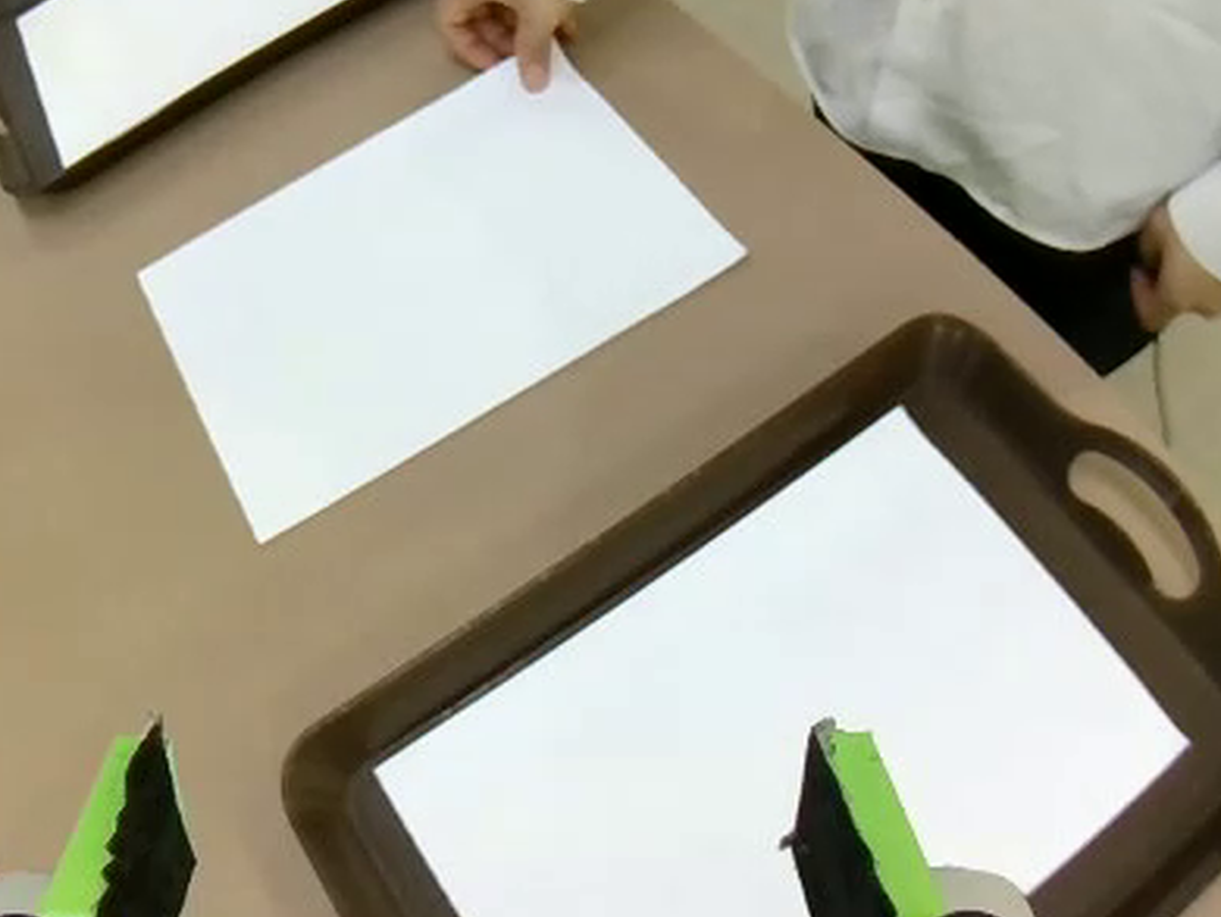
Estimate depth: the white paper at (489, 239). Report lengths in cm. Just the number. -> 62.5
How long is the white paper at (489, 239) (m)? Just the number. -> 0.293
